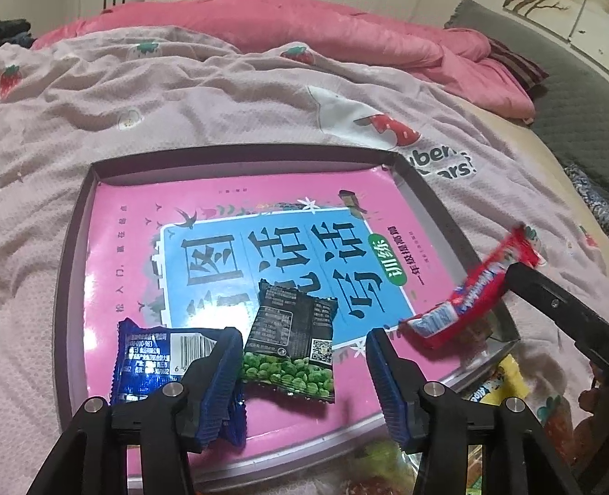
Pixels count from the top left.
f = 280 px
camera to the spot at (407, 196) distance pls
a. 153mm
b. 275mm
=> b.
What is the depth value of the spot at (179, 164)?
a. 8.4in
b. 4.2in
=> a.
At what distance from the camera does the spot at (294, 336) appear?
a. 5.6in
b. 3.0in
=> a.
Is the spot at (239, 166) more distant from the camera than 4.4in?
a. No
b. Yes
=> b.
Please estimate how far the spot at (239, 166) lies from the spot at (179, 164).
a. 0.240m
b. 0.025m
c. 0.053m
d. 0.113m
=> c.
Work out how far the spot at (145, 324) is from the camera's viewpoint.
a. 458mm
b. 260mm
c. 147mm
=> c.
